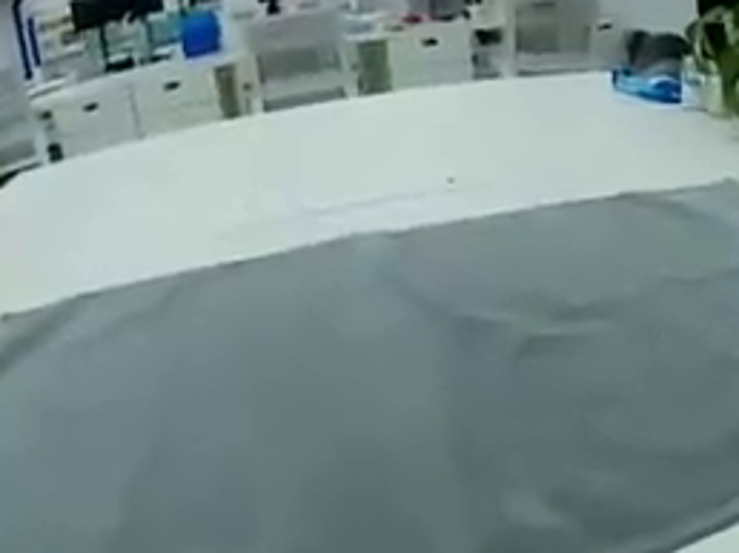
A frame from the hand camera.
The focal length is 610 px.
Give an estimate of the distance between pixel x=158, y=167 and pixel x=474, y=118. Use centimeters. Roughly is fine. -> Around 48 centimeters
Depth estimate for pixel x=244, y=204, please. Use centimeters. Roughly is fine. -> Around 64 centimeters
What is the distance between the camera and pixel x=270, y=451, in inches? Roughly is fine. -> Around 11 inches
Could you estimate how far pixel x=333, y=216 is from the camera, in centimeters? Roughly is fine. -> Around 57 centimeters
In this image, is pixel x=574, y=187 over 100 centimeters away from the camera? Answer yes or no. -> No
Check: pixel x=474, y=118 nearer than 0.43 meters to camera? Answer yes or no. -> No
